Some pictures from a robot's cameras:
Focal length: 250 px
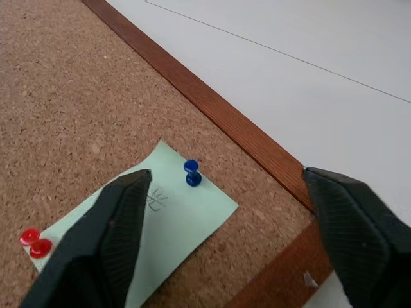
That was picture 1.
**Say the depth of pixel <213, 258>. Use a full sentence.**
The camera sees pixel <213, 258> at a depth of 10 cm.

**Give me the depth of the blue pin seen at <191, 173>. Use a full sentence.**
The blue pin seen at <191, 173> is at a depth of 12 cm.

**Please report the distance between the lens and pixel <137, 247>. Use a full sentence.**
In camera coordinates, pixel <137, 247> has a depth of 8 cm.

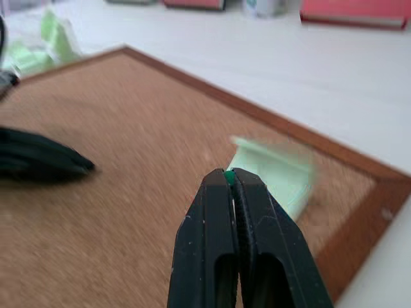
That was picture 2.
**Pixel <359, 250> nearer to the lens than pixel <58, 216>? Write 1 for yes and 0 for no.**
1

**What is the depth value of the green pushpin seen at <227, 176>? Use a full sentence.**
The distance between the lens and the green pushpin seen at <227, 176> is 9 cm.

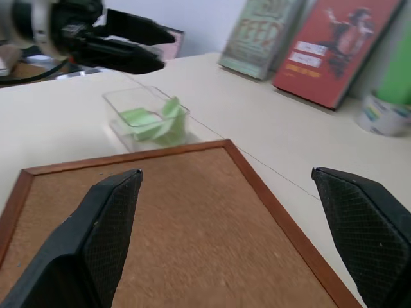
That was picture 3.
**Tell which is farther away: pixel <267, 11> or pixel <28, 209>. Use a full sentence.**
Between pixel <267, 11> and pixel <28, 209>, the more distant from the lens is pixel <267, 11>.

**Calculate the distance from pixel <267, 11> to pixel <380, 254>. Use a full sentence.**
Pixel <267, 11> and pixel <380, 254> are 72 cm apart.

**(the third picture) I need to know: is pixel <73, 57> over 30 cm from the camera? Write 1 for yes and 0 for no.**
0

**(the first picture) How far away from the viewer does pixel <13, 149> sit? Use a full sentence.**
Measured from the camera, pixel <13, 149> is 13 cm away.

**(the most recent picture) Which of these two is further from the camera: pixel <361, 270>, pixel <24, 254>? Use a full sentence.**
Given pixel <361, 270> and pixel <24, 254>, the farther one from the lens is pixel <24, 254>.

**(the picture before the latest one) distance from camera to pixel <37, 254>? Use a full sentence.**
The depth of pixel <37, 254> is 14 cm.

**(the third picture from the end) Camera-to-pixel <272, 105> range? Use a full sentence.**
Seen from the camera, pixel <272, 105> lies at a depth of 18 cm.

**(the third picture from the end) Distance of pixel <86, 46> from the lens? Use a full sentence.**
The z-distance from the camera to pixel <86, 46> is 19 cm.

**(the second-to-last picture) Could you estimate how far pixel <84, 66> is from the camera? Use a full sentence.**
The distance from the camera to pixel <84, 66> is 34 cm.

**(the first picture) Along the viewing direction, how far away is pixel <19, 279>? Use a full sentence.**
The camera sees pixel <19, 279> at a depth of 9 cm.

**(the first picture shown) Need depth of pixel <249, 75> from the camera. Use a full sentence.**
Looking through the camera, pixel <249, 75> is about 20 cm away.

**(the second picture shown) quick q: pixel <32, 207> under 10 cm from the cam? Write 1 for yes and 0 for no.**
0

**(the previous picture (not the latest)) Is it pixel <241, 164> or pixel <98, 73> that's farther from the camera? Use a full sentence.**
Checking pixel <241, 164> against pixel <98, 73>, the farther from the camera turns out to be pixel <98, 73>.

